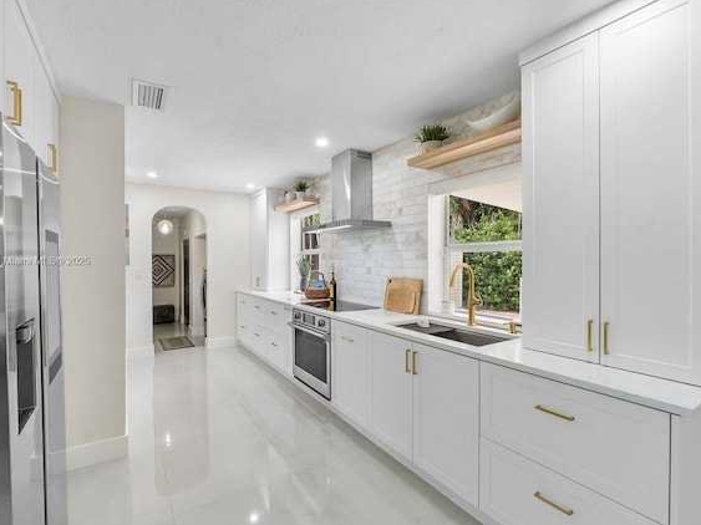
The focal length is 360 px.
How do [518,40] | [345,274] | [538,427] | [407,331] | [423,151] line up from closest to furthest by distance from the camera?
[538,427] < [518,40] < [407,331] < [423,151] < [345,274]

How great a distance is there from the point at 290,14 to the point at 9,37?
1111mm

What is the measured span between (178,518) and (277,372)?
239cm

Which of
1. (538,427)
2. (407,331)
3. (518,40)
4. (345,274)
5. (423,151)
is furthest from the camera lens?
(345,274)

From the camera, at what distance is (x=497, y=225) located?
105 inches

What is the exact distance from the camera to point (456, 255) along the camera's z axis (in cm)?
300

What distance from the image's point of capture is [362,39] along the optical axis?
180 cm

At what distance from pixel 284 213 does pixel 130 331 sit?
8.83ft

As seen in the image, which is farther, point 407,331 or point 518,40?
point 407,331

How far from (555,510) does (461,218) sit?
199 centimetres

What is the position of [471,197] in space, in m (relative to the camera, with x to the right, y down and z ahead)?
(0.92, -0.50, 2.83)

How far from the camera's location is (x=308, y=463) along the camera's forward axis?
2378mm

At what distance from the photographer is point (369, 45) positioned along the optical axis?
6.06ft

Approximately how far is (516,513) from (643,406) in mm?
752

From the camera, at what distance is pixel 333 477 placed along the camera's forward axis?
2.24 m

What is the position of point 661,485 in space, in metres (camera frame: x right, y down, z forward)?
(1.01, 0.73, 1.23)

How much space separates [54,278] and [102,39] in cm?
127

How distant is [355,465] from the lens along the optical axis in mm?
2362

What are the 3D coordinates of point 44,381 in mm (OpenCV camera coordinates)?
(-948, 368, 1068)

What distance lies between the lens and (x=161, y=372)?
4227 millimetres

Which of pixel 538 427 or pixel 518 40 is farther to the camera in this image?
pixel 518 40

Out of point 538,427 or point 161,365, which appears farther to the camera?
point 161,365

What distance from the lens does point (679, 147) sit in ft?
4.58
